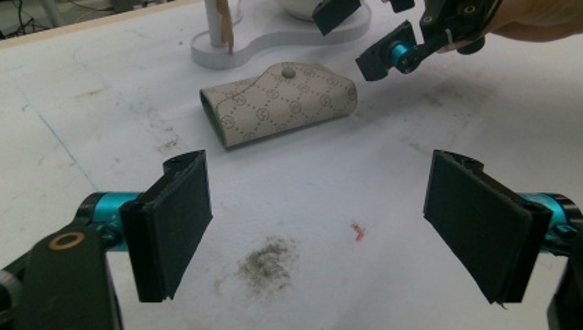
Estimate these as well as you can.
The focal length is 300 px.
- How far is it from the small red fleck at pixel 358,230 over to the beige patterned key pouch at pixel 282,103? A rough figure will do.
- Approx. 4 in
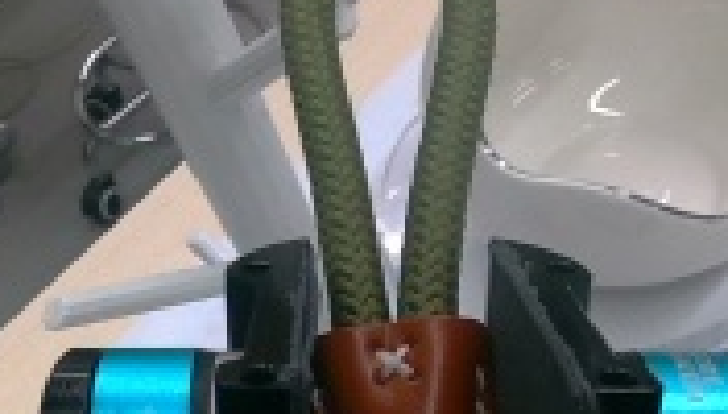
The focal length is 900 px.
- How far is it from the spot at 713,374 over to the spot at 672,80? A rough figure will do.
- Approx. 11 in
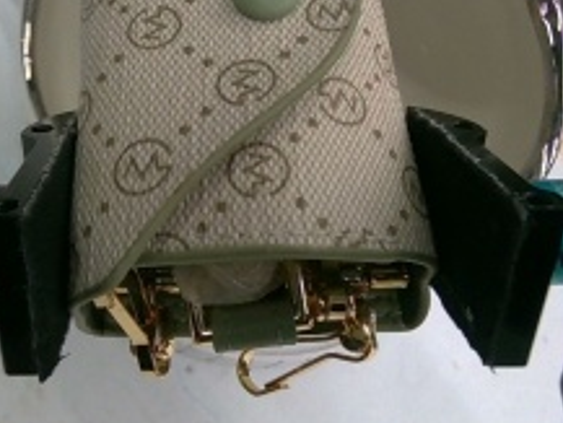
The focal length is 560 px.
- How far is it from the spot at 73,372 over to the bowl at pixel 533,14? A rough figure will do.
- Approx. 6 in
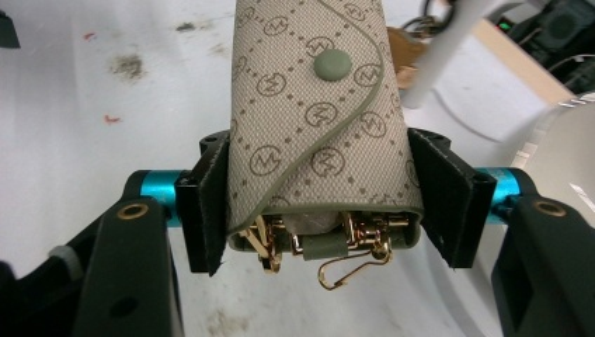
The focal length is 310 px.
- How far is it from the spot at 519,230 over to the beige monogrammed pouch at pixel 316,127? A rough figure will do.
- Approx. 2 in
